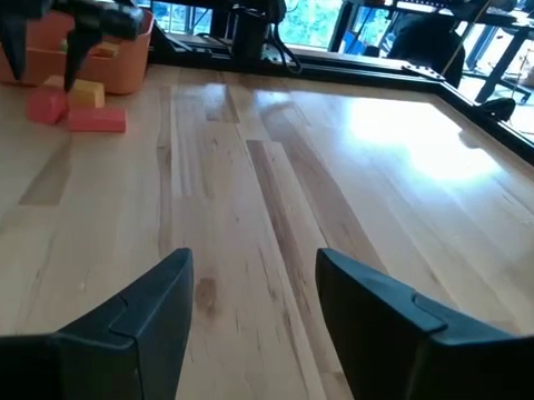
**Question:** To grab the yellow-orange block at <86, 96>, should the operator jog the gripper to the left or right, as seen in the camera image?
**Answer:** Left.

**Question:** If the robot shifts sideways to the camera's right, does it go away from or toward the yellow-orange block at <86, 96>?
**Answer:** Away from.

